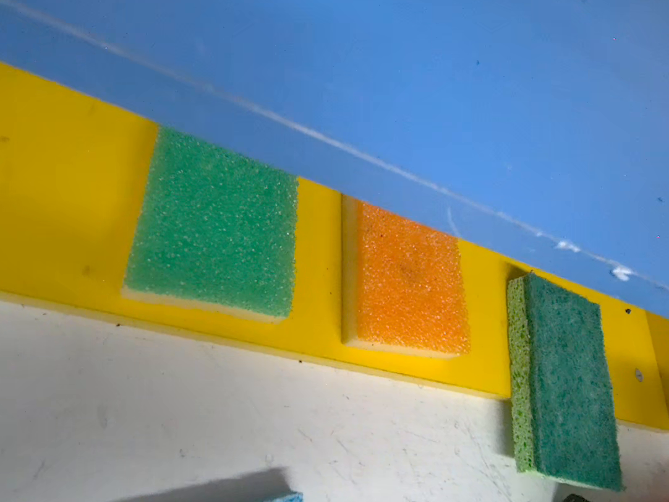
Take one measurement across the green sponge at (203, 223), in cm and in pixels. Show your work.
Real size ≈ 6.6 cm
Opposite edges: (141, 209), (295, 244)
Size in pixels = √((295 − 141)² + (244 − 209)²) = 158 px
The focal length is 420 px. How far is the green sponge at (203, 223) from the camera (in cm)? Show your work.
Distance from the camera = focal length × real size ÷ size in pixels = 420 × 6.6 ÷ 158 = 17.5 cm
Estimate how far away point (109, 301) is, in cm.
17.3
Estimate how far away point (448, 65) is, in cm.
10.1
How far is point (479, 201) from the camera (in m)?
0.09
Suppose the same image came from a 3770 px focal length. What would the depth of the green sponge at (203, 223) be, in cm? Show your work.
Distance from the camera = focal length × real size ÷ size in pixels = 3770 × 6.6 ÷ 158 = 157.5 cm
